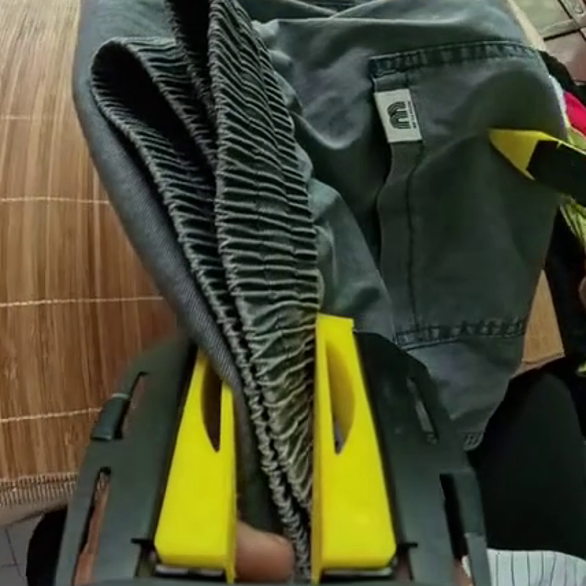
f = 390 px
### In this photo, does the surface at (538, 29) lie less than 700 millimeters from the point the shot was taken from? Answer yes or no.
No

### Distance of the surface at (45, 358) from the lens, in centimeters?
Estimated at 22.2 centimeters.

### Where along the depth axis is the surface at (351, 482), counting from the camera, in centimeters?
The camera is 7.2 centimeters from the surface at (351, 482).

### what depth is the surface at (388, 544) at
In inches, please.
2.4 inches from the camera.

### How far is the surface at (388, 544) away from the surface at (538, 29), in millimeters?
They're about 1871 millimeters apart.

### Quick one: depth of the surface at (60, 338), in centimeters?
The camera is 23.0 centimeters from the surface at (60, 338).

